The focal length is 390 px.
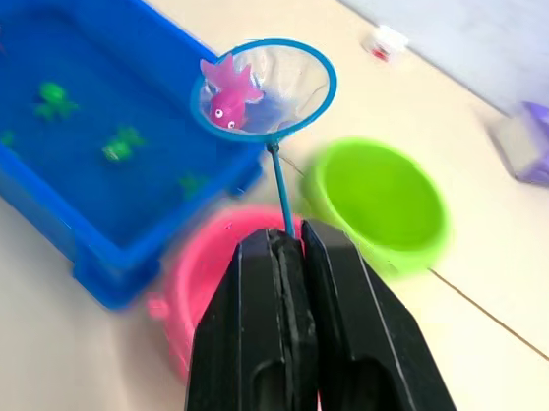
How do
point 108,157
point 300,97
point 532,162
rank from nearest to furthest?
1. point 300,97
2. point 108,157
3. point 532,162

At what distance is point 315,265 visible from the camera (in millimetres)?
73

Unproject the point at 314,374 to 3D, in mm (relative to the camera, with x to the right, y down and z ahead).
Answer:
(6, 27, 62)

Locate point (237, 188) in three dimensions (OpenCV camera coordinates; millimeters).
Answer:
(-31, -14, 324)

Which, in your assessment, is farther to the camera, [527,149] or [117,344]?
[527,149]

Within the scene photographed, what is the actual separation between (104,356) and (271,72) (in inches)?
8.04

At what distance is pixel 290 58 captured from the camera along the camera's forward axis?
197 mm

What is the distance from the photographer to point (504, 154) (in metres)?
0.586

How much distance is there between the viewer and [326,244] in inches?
2.93

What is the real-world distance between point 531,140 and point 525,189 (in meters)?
0.074

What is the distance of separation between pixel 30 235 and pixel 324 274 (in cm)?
26.9

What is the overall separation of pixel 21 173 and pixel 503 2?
26.67 inches

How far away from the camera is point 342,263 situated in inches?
2.75

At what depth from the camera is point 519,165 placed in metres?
0.569

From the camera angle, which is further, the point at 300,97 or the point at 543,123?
the point at 543,123

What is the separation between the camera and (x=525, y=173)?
565 mm

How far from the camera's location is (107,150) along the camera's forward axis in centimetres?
30.5

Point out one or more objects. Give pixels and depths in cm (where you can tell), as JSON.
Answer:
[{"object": "pink toy fish", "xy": [229, 100], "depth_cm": 19.3}, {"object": "thin blue round net", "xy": [264, 88]}]
